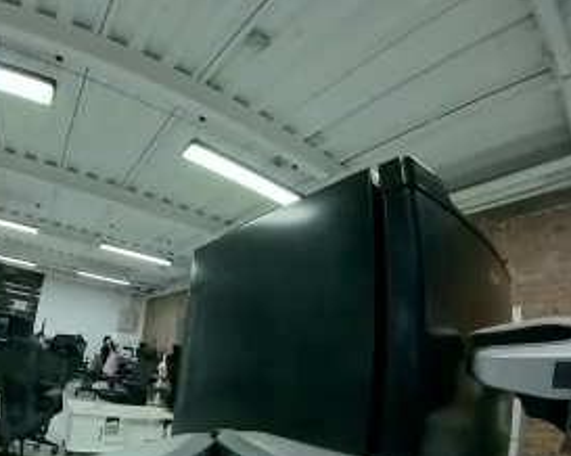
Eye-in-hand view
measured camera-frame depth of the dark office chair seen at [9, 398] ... 1.30 meters.
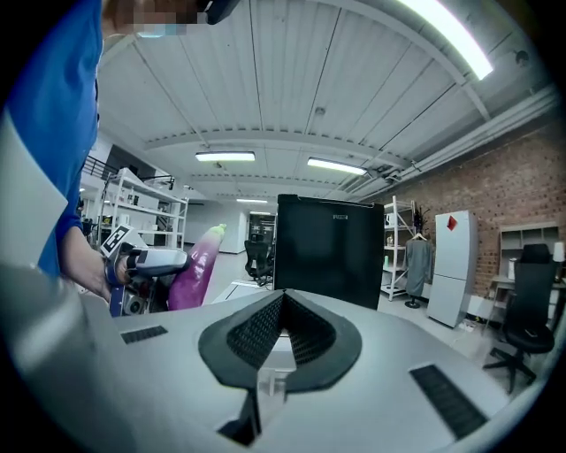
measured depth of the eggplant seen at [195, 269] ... 0.15 meters.
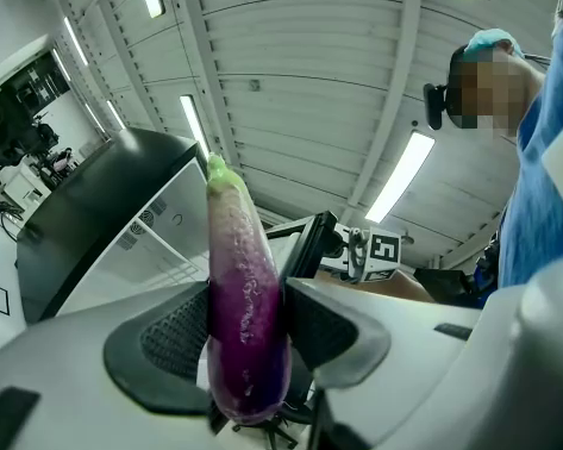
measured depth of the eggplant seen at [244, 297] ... 0.09 meters.
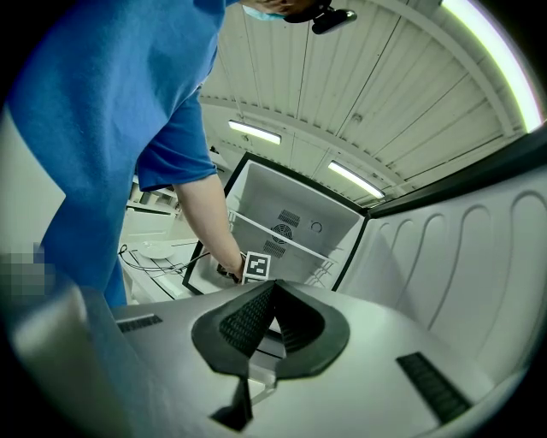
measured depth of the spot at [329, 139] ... 1.87 meters.
